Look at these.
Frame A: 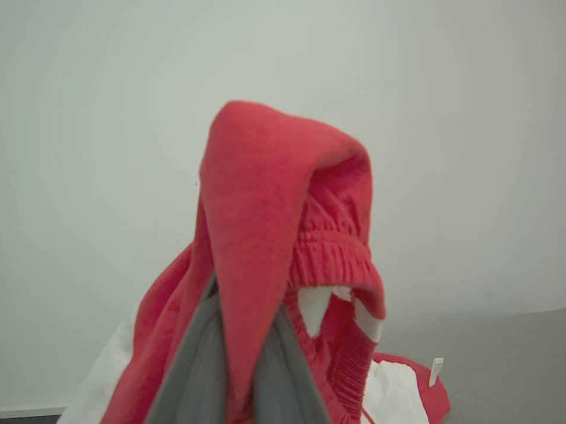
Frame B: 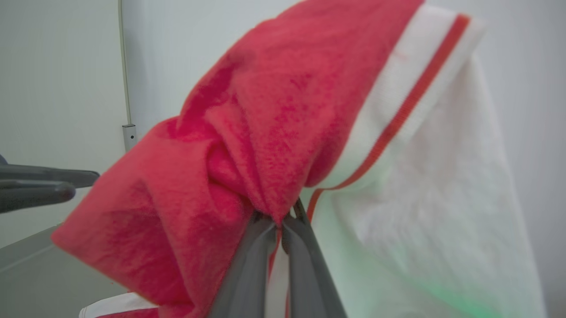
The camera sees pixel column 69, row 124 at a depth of 24.2 inches.
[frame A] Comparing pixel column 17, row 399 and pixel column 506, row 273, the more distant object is pixel column 506, row 273.
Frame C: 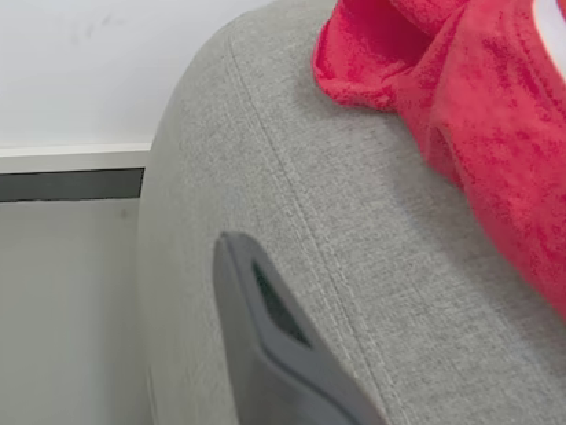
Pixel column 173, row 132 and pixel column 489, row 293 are 8.2 inches apart.
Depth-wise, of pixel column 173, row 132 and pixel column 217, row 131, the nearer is pixel column 217, row 131.
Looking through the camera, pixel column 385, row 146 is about 10.8 inches away.
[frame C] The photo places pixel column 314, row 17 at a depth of 14.3 inches.
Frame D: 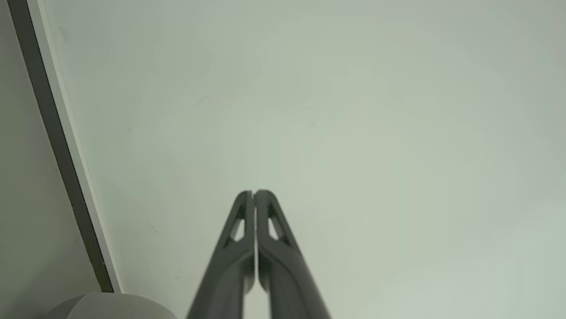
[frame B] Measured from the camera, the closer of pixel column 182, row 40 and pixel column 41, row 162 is pixel column 41, row 162.
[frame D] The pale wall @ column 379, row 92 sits 26.6 inches from the camera.
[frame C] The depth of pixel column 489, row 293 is 8.7 inches.
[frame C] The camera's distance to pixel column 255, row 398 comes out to 3.4 inches.
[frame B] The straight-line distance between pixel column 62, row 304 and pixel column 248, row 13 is 37.4 inches.
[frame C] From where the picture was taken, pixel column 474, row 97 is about 9.1 inches away.
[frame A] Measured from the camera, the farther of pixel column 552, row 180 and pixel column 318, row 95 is pixel column 552, row 180.
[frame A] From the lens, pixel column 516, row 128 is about 32.7 inches away.
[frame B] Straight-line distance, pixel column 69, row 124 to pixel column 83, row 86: 4.7 inches.
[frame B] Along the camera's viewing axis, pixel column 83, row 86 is 24.5 inches out.
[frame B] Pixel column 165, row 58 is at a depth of 32.7 inches.
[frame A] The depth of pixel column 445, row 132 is 30.1 inches.
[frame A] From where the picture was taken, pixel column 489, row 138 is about 31.7 inches away.
